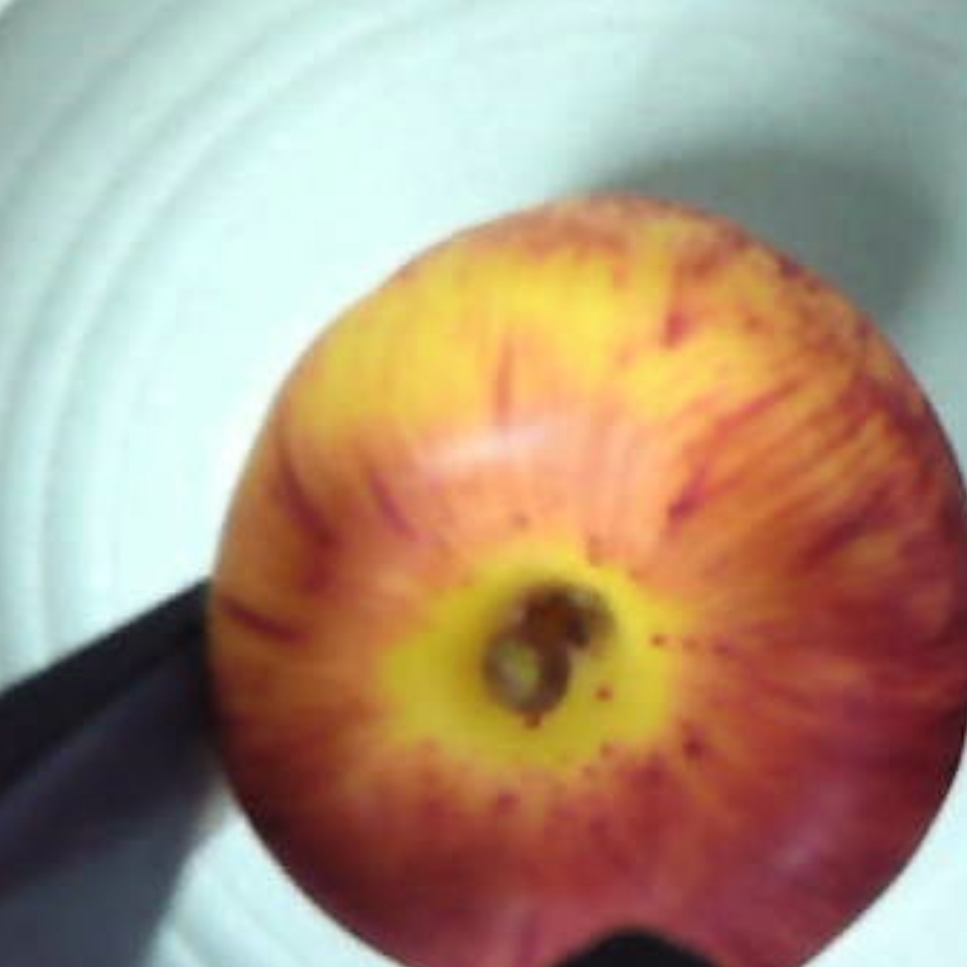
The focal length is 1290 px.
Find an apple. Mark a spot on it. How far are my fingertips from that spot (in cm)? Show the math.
Where the fingertips would meet: at (611, 602), depth: about 13.4 cm
Apple: at (600, 617), depth: about 9.8 cm
Forward = object depth - fingertip depth = 9.8 - 13.4 = -3.6 cm
Right of the fingertips: about -0.1 cm
Down from the fingertips: about -0.6 cm
Total distance = sqrt(forward^2 + right^2 + down^2) = sqrt((-3.6)^2 + (-0.1)^2 + (-0.6)^2) = 3.7 cm
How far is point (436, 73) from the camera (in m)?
0.156
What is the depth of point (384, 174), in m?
0.158
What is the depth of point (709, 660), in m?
0.096
